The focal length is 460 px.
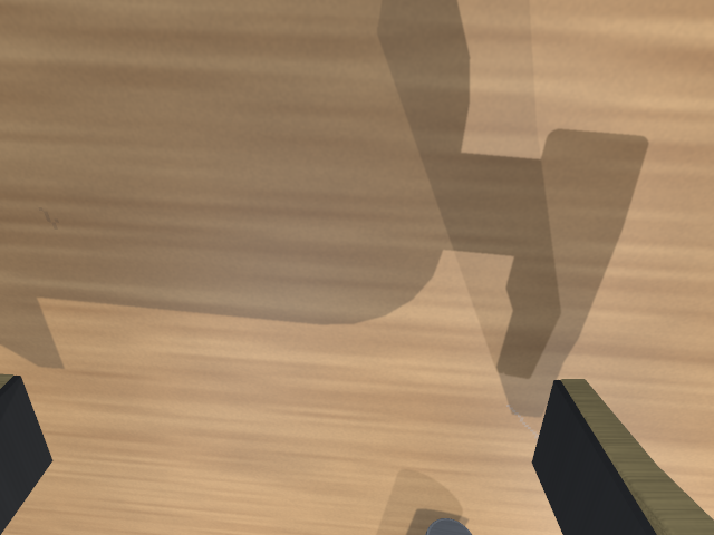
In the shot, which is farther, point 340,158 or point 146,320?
point 146,320

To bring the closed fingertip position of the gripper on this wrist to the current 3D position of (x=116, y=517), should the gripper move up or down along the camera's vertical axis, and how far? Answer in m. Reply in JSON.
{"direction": "down", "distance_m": 0.048}

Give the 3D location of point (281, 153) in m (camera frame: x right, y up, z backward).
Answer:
(-0.012, 0.019, -0.076)

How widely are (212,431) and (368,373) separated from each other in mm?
46

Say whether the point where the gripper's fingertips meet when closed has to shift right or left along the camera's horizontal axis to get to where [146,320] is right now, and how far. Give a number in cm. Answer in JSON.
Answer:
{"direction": "left", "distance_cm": 3.2}

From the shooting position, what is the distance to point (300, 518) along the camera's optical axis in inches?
5.37

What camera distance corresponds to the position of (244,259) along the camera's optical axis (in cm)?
8.8

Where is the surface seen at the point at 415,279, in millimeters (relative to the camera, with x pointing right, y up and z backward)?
(11, -2, -87)

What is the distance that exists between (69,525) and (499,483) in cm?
13.7

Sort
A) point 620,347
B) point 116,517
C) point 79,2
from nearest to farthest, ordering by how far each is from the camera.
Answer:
point 79,2, point 620,347, point 116,517

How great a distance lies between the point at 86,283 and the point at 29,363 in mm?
33

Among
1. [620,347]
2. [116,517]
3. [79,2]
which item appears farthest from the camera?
[116,517]

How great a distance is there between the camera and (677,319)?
87 mm

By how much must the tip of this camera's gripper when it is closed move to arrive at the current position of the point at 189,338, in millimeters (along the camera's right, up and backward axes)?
(-24, 15, -9)

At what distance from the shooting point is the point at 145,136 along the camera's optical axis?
7.6cm

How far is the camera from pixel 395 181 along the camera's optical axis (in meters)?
0.077

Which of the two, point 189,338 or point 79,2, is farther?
point 189,338

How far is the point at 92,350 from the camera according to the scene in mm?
105

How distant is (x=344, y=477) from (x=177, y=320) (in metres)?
0.062

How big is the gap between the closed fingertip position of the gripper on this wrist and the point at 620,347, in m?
0.067

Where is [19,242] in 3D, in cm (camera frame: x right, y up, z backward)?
(-6.6, 0.5, -9.0)

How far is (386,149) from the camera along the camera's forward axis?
0.074 metres

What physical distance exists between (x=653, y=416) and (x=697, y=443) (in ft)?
0.048

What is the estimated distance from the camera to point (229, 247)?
8.7 centimetres

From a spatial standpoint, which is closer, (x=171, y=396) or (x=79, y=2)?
(x=79, y=2)

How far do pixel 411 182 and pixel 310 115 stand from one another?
0.019 m

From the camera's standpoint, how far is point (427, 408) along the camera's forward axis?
0.106 m
